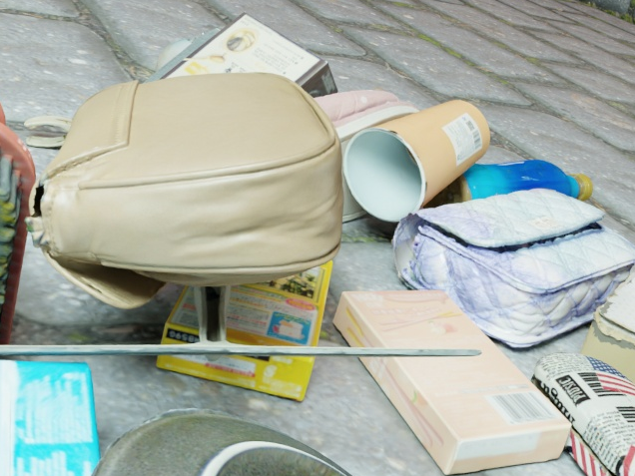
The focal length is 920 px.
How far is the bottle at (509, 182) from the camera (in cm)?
89.8
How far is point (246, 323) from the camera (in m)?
0.563
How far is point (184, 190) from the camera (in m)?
0.440
